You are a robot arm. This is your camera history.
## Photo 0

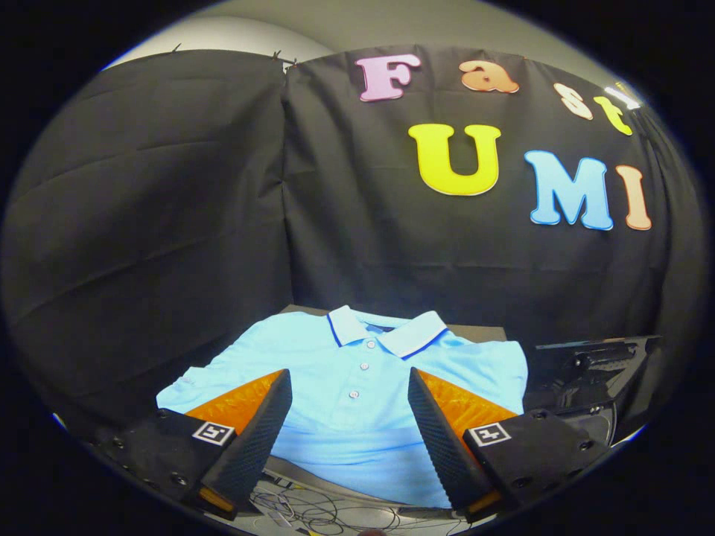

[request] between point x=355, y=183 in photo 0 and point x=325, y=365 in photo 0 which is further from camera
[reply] point x=355, y=183 in photo 0
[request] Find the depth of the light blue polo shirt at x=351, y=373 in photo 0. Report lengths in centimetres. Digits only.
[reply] 24.2
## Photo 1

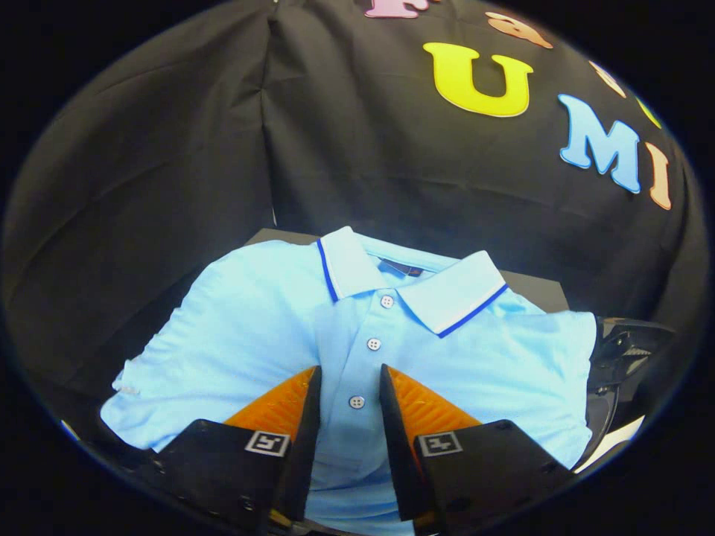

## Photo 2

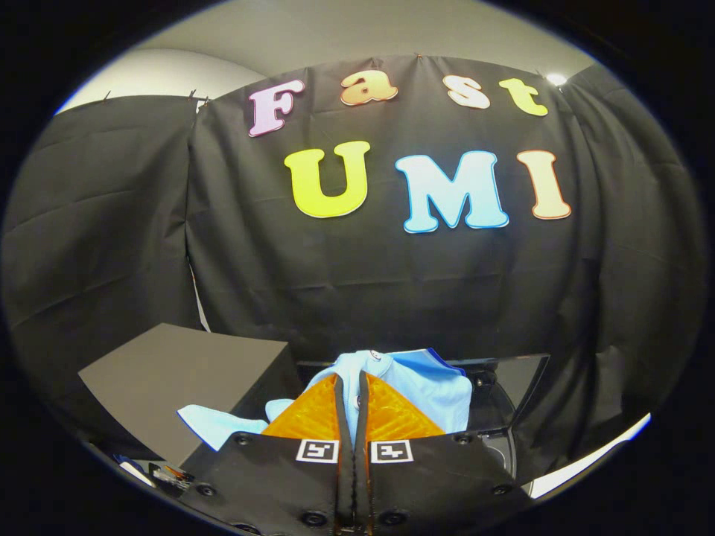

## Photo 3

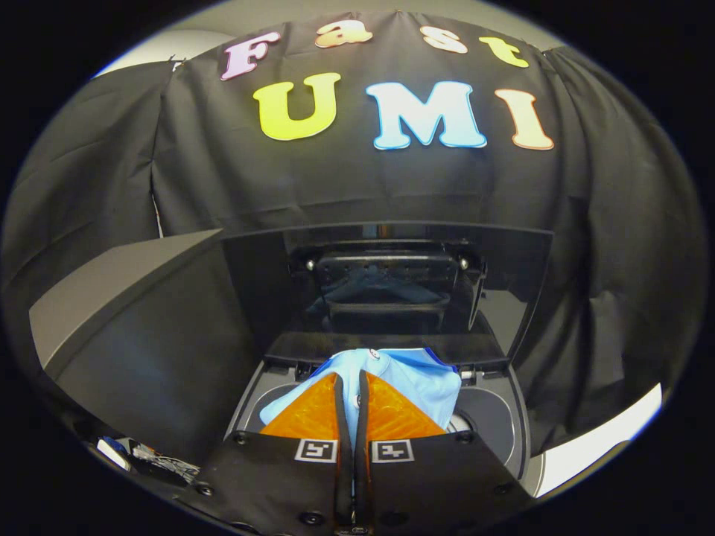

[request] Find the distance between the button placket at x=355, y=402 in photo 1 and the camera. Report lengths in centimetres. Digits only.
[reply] 12.4
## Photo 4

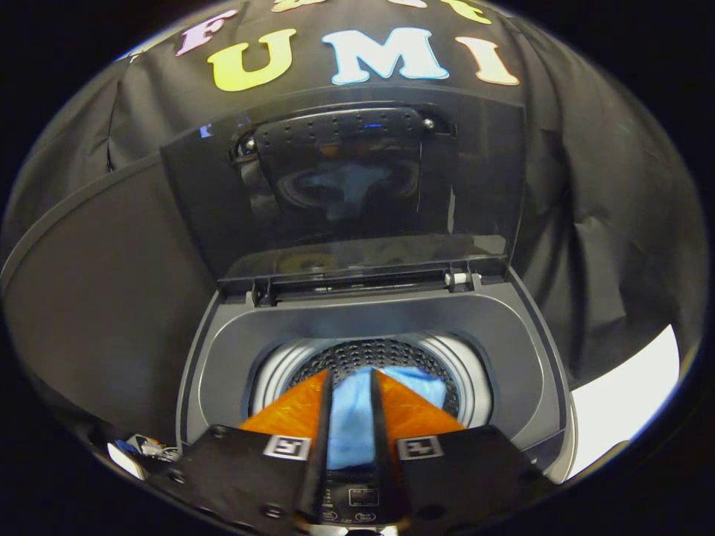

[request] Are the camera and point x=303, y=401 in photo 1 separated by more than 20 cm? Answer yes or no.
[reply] no
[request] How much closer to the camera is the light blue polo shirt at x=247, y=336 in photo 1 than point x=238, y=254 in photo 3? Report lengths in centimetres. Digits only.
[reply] 8.0
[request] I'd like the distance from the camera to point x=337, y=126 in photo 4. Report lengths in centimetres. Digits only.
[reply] 16.5
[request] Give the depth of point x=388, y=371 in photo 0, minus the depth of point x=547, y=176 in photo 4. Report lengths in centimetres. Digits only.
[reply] -37.8
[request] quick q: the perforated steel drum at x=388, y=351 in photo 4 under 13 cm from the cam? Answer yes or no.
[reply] no
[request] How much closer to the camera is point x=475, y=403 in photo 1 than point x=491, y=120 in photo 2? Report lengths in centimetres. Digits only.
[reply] 51.5
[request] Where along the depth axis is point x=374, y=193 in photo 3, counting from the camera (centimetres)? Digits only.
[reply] 75.0
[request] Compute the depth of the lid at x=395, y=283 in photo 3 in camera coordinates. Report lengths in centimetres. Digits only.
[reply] 24.1
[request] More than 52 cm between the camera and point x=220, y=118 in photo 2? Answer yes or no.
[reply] yes
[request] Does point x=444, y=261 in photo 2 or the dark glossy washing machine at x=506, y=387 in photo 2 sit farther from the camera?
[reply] point x=444, y=261 in photo 2
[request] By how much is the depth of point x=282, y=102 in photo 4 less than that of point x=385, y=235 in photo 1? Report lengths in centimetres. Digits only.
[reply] 67.0
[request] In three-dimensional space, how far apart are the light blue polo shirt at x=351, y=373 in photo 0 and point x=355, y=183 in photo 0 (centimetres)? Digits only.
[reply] 73.8
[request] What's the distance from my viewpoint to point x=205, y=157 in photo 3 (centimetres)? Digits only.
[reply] 69.6
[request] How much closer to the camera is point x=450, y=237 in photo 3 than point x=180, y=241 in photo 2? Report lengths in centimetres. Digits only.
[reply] 60.5
